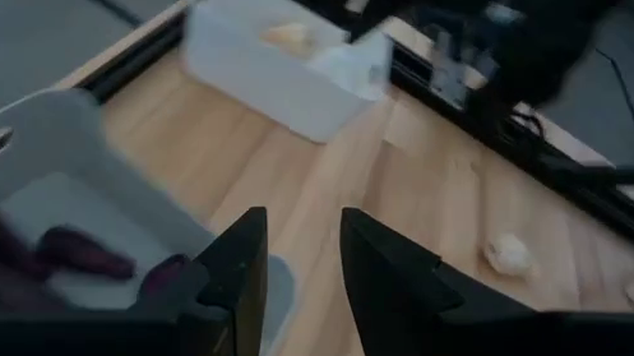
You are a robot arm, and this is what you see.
Is the whitish garlic bulb seen at <508, 257> more than 0.1 metres wide, edge to edge? (yes/no)
No.
